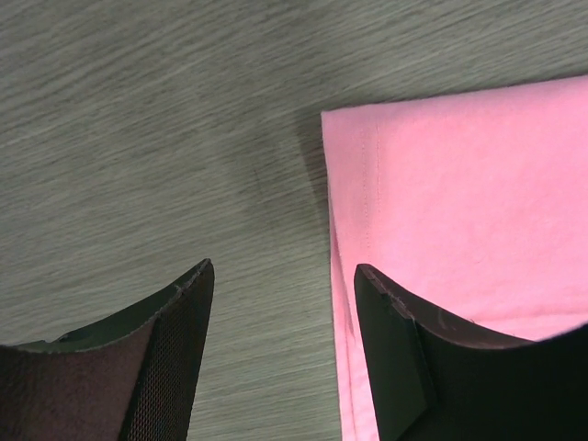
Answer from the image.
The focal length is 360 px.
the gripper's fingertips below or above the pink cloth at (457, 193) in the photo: below
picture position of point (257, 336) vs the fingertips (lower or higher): lower
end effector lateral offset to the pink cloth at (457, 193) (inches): 3 right
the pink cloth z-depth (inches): 7
